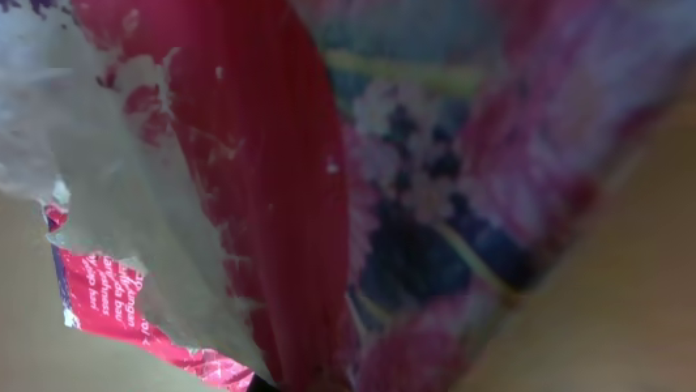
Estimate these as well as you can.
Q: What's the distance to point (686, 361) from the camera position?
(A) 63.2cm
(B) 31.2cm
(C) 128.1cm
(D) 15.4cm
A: (B) 31.2cm
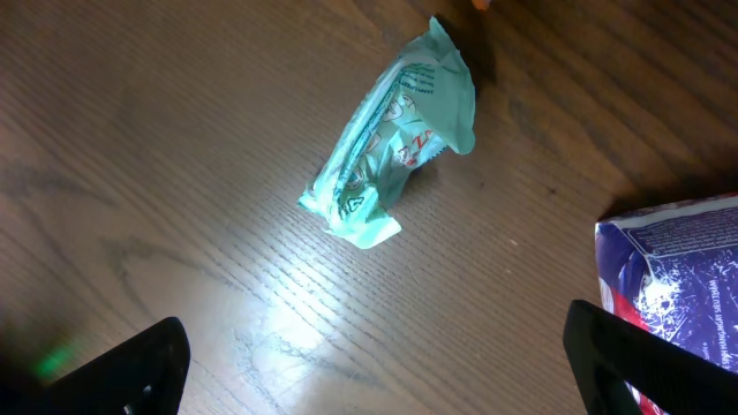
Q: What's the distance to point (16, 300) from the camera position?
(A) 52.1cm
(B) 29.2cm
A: (B) 29.2cm
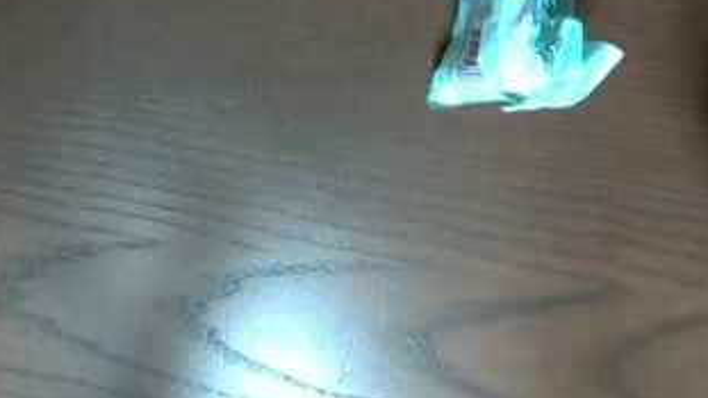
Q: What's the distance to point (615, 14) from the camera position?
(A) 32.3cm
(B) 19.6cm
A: (A) 32.3cm
